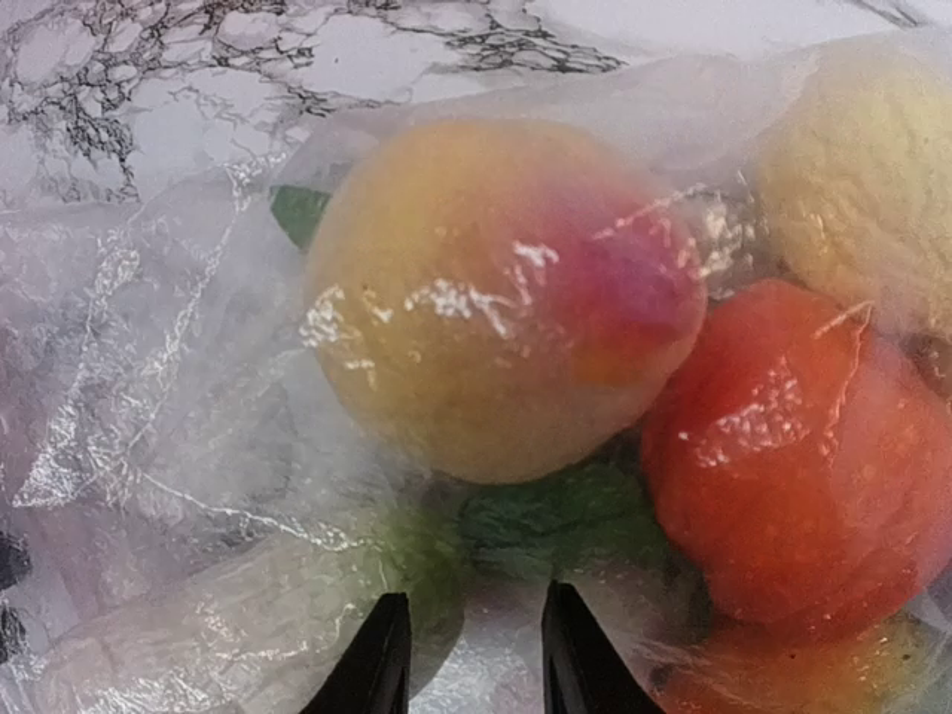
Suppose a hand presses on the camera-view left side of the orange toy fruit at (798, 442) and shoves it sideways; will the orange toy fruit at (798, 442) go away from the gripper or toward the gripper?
away from the gripper

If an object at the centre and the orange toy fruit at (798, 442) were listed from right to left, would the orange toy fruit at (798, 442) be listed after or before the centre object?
before

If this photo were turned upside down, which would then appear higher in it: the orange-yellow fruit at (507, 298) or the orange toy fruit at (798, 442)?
the orange toy fruit

